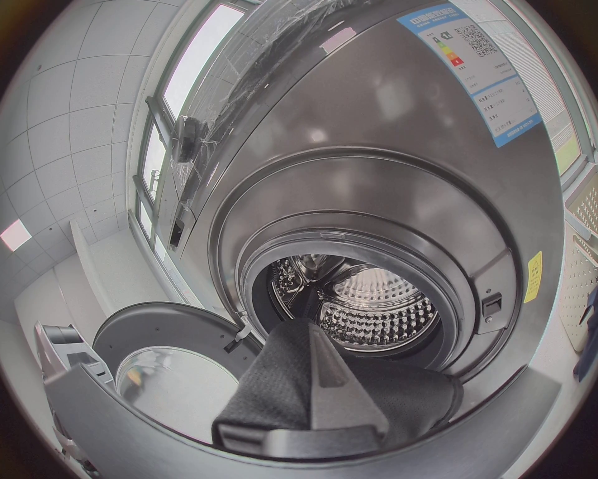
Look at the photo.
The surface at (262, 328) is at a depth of 11.0 inches.
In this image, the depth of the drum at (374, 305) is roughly 19.4 inches.
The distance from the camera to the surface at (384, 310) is 18.1 inches.
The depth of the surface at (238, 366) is 10.4 inches.
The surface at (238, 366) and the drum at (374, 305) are 17.4 inches apart.
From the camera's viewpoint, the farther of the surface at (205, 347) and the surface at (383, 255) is the surface at (205, 347).
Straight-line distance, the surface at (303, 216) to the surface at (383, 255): 3.0 inches.
